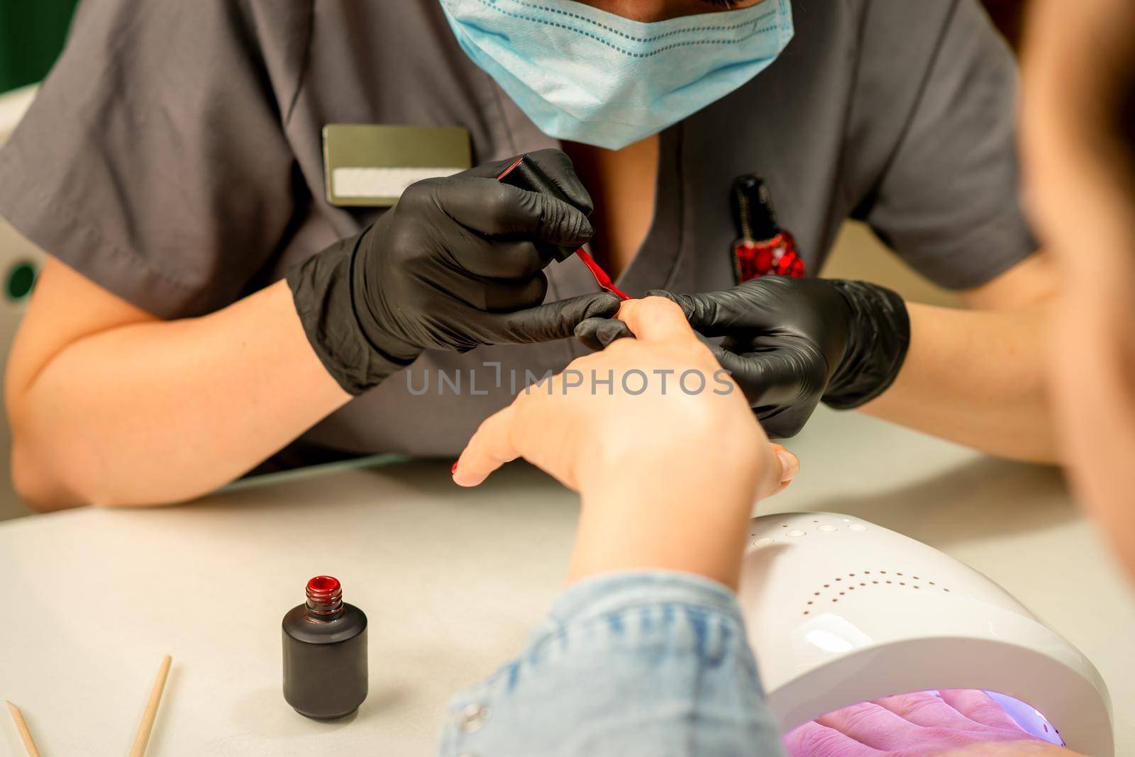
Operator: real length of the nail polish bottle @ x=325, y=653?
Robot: ~56 mm
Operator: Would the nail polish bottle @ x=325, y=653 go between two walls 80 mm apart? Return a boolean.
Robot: True
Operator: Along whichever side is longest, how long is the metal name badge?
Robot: ~73 mm
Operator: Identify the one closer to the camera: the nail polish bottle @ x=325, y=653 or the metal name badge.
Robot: The nail polish bottle
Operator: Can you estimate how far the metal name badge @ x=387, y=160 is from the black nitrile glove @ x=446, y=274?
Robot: ~130 mm
